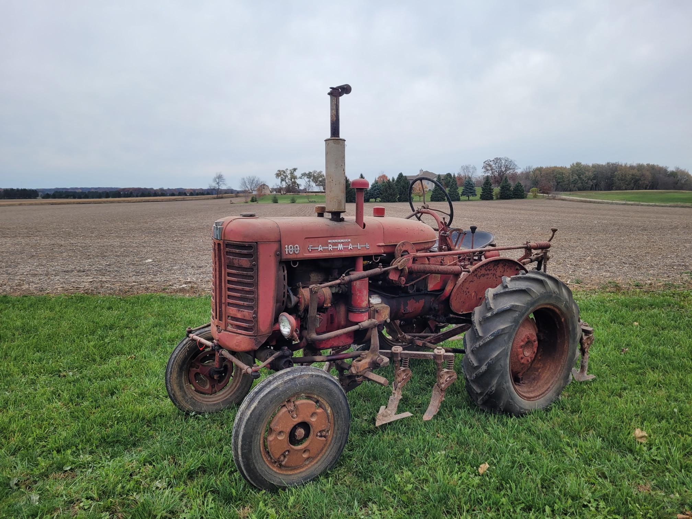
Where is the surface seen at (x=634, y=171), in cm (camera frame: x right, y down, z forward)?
(4474, -1369, 6316)

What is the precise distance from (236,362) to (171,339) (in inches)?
111

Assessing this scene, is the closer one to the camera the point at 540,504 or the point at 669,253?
the point at 540,504

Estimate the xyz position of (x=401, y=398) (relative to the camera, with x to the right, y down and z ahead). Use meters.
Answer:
(0.51, 1.27, 3.73)

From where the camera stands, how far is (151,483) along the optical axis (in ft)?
8.73

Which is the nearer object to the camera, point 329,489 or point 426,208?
point 329,489

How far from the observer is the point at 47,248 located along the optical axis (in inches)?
617

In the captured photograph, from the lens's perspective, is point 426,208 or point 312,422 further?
point 426,208

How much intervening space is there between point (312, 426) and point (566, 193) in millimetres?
68101

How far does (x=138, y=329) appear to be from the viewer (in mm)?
5594

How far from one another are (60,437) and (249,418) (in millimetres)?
1799

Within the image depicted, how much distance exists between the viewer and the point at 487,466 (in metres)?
2.71

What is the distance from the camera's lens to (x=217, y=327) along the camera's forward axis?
302cm

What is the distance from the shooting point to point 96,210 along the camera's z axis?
43906 millimetres

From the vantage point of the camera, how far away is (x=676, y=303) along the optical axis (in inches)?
250

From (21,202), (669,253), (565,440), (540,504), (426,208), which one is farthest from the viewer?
(21,202)

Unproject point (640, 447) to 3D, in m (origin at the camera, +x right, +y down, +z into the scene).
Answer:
(2.05, 1.30, 2.83)

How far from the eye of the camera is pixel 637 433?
9.79 ft

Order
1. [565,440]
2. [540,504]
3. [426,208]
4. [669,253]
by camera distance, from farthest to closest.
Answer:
[669,253] > [426,208] > [565,440] > [540,504]

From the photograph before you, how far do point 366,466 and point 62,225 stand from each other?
30.3 m

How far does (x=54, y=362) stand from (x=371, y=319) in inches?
144

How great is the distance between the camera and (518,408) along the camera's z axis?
3.26 metres

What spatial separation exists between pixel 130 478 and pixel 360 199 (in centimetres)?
247
